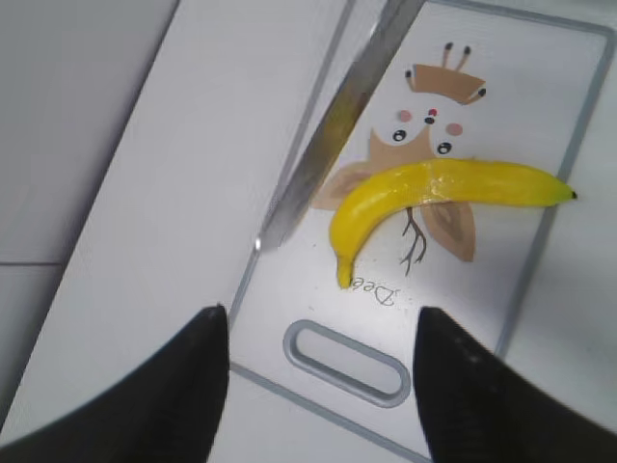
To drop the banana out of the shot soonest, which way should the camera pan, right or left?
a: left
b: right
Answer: a
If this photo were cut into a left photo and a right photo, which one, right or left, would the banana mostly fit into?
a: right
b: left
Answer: a
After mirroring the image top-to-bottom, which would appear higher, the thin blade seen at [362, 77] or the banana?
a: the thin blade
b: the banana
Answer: b
